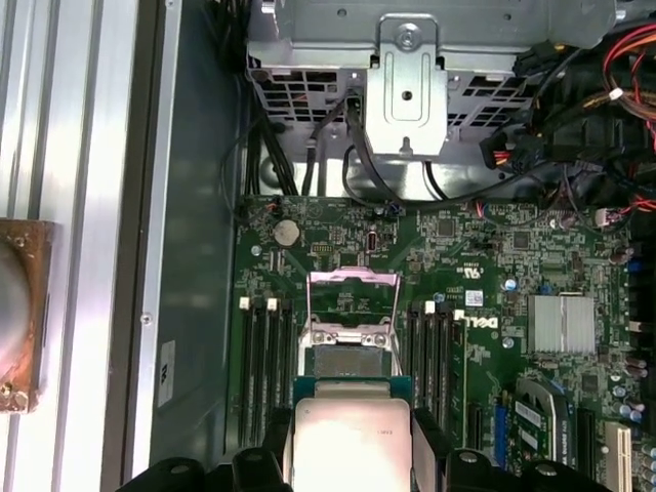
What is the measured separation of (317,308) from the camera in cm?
31.2

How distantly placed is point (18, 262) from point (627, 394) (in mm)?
488

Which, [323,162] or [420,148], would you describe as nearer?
[420,148]

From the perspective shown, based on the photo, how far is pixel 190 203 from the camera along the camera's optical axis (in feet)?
0.71

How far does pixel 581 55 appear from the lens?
0.781ft

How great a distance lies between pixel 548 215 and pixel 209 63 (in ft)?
0.87

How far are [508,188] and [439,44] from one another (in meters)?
0.14

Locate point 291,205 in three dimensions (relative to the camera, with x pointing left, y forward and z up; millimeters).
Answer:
(29, 320, 35)

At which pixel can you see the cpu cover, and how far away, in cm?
(354, 297), 31.2 cm

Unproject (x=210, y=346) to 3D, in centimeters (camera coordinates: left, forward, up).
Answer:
(7.9, 27.1, -6.4)

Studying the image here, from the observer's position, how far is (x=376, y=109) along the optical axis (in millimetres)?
239

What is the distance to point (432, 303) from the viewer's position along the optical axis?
11.48 inches

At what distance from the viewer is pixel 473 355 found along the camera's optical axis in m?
0.30

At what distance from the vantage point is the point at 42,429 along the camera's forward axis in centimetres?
33.2

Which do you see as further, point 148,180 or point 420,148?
point 420,148

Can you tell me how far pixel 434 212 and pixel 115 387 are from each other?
24.3 cm

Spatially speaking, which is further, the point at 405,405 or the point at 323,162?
the point at 323,162

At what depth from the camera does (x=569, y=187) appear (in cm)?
30.0
